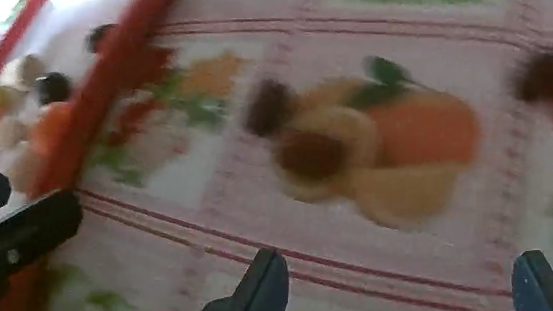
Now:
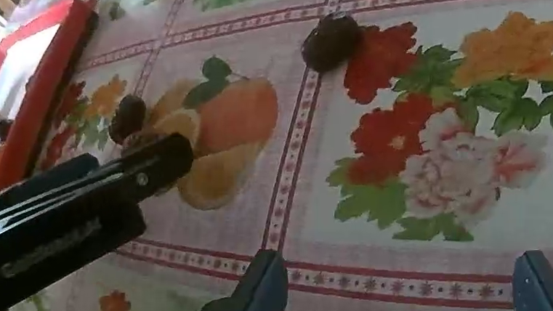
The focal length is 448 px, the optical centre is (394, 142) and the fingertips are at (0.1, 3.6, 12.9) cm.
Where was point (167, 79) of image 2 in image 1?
[315, 69]
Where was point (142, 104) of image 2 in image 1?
[285, 92]
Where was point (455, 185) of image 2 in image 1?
out of view
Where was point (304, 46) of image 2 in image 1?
[516, 72]
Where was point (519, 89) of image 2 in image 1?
out of view
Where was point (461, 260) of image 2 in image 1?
out of view
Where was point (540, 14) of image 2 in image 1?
out of view
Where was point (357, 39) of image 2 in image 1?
out of view
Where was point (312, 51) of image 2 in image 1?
[525, 81]
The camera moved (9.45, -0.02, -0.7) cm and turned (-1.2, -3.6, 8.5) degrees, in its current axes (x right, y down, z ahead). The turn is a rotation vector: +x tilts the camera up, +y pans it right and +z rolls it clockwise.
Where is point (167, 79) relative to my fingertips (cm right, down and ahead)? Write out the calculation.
Same point in image 1: (315, 69)
Lens distortion: too large to triangulate
Depth ≈ 22.5 cm
Right of the camera ≈ -12.6 cm
Down from the camera ≈ -3.5 cm
Offset = (right, down, depth) - fingertips = (-12.6, -3.5, 22.5) - (0.1, 3.6, 12.9) = (-12.7, -7.1, 9.6) cm
Is that point where the fingertips would close? no
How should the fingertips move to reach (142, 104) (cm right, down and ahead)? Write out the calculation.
Same point in image 1: (285, 92)
Lens distortion: too large to triangulate
Depth ≈ 21.1 cm
Right of the camera ≈ -13.4 cm
Down from the camera ≈ -2.0 cm
Offset = (right, down, depth) - fingertips = (-13.4, -2.0, 21.1) - (0.1, 3.6, 12.9) = (-13.5, -5.6, 8.2) cm
Is that point where the fingertips would close? no
